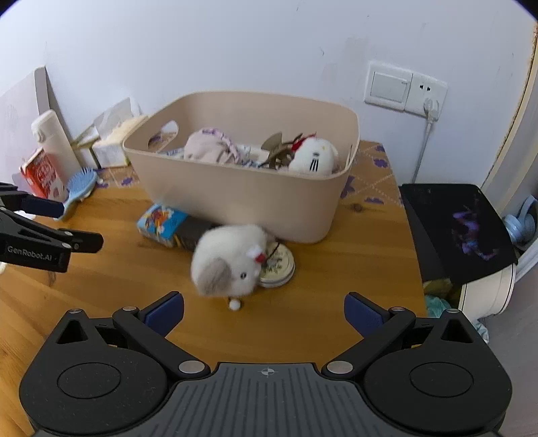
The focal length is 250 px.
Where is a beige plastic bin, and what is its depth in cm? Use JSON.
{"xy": [296, 207], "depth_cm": 25.0}
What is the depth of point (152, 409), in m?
0.040
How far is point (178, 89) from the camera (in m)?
0.442
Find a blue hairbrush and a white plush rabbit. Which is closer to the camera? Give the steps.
Blue hairbrush: pixel (81, 184), depth ≈ 39.0 cm
White plush rabbit: pixel (228, 257), depth ≈ 23.4 cm
Depths: 23.4 < 39.0
Closer: white plush rabbit
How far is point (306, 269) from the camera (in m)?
0.296
